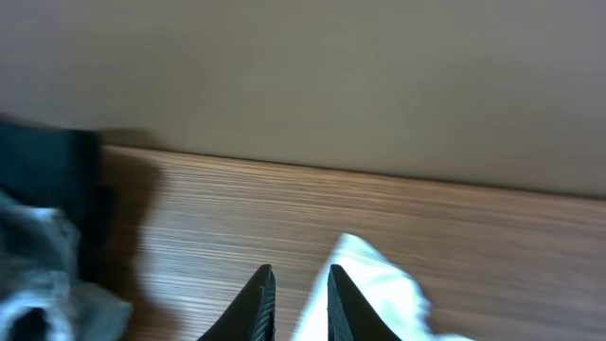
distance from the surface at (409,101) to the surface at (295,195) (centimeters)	11.8
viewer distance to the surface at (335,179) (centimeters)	26.0
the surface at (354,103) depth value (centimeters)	19.1
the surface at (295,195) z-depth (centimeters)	25.5
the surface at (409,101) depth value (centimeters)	18.2
